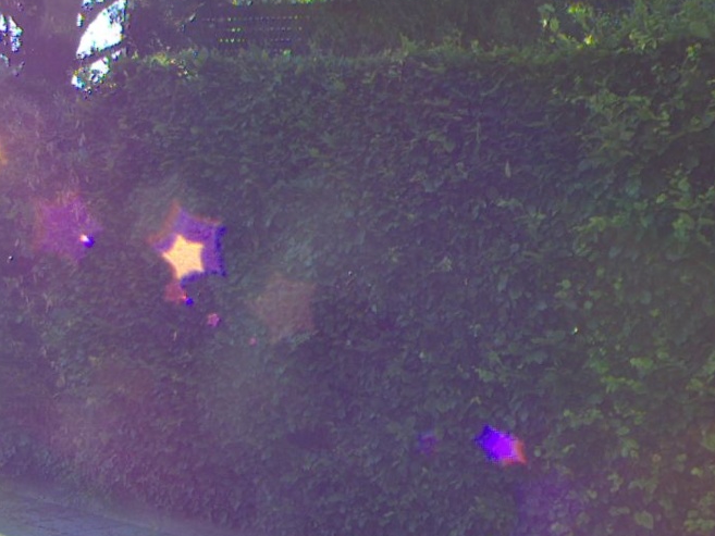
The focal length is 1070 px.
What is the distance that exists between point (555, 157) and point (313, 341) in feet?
5.32

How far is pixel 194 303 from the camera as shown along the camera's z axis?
6.31m

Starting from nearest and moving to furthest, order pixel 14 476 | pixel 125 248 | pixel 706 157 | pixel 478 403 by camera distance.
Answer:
pixel 706 157 < pixel 478 403 < pixel 125 248 < pixel 14 476

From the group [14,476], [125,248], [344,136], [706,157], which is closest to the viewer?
[706,157]

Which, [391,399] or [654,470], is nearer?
[654,470]

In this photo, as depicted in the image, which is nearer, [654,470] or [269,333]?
[654,470]

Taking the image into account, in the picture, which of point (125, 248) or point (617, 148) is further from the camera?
point (125, 248)

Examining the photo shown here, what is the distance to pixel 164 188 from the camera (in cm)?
650

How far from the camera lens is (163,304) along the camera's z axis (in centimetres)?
648

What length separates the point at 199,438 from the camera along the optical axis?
20.8 ft

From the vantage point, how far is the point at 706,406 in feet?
16.7

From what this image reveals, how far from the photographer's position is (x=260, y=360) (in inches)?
244

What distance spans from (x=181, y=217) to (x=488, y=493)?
2409 mm

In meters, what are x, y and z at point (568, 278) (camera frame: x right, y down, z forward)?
(1.04, 0.06, 5.45)

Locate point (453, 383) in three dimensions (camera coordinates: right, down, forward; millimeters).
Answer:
(500, 587, 5683)

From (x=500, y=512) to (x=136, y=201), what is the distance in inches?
111

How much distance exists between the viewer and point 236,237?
246 inches

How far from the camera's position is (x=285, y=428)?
20.5ft

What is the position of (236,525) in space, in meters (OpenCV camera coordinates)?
(-0.74, 1.51, 6.38)

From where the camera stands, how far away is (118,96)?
266 inches

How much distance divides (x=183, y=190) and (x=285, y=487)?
1804mm

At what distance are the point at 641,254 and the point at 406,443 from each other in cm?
155

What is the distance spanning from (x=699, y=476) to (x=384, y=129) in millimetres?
2347
